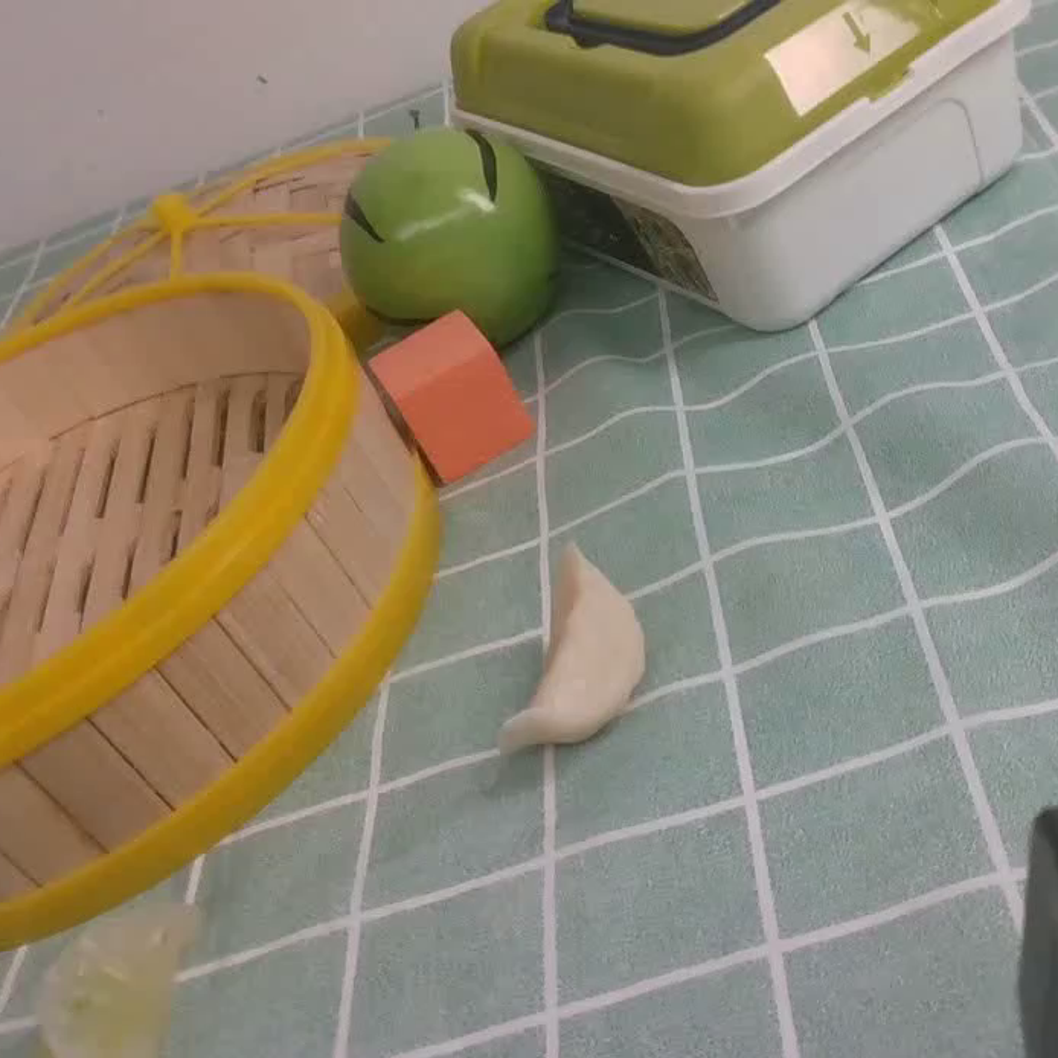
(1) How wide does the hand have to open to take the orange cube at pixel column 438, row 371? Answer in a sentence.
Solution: The orange cube at pixel column 438, row 371 is approximately 4 centimeters in width.
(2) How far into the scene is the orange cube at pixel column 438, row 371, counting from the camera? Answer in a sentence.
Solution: The distance from the camera to the orange cube at pixel column 438, row 371 comes out to 43 centimeters.
